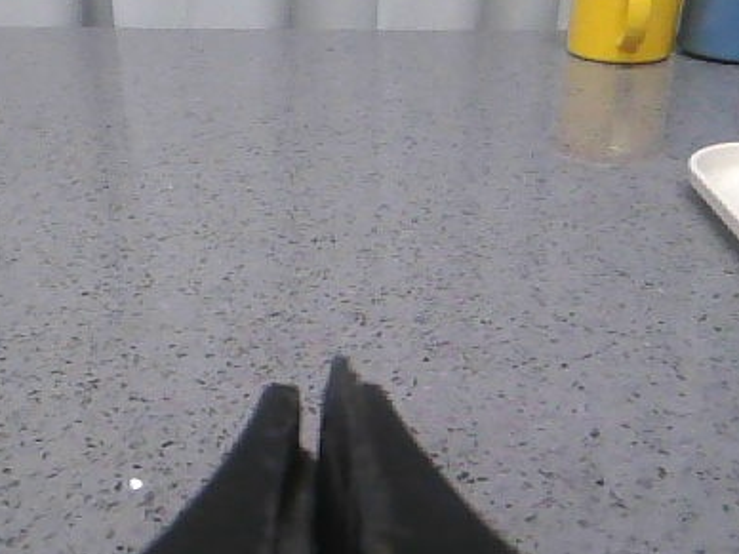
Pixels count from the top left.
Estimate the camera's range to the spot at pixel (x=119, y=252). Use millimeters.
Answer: roughly 347 millimeters
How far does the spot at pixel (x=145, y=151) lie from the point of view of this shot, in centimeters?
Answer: roughly 45 centimeters
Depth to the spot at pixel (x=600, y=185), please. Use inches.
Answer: roughly 16 inches
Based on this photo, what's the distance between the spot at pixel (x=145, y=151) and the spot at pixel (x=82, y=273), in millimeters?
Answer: roughly 130 millimeters
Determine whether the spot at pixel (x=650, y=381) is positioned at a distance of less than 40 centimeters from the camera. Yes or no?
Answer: yes
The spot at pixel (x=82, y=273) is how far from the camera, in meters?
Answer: roughly 0.33 meters
